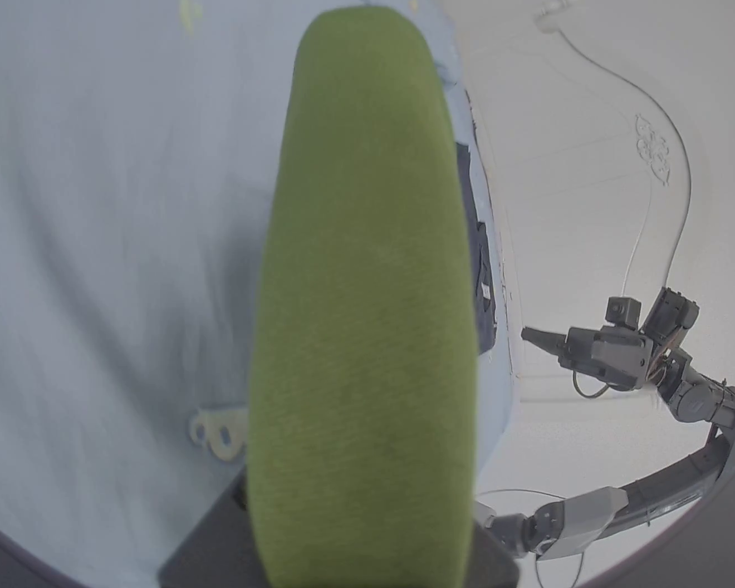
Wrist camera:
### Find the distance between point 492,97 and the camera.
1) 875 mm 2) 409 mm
1

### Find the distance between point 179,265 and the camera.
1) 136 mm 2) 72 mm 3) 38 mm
1

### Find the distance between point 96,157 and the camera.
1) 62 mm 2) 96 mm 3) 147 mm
2

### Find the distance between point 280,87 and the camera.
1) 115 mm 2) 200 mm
2

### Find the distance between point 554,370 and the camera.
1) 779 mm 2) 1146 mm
1

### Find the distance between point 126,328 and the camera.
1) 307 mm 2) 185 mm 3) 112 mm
3

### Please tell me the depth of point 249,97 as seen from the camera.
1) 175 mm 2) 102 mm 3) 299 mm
1

